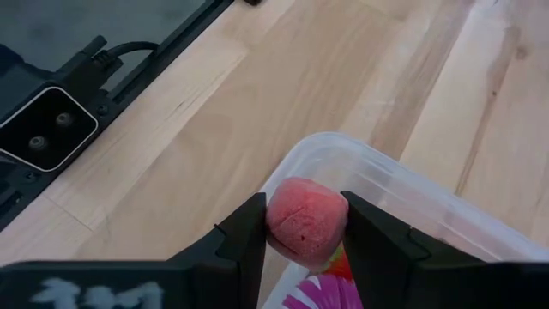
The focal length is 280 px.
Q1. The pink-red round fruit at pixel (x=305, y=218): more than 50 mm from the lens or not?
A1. yes

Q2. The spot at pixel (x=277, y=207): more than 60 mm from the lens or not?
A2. yes

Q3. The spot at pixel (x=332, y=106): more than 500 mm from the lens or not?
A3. no

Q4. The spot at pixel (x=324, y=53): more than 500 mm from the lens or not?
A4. no

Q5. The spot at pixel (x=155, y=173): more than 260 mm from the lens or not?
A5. no

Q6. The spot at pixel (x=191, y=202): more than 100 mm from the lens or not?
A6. yes

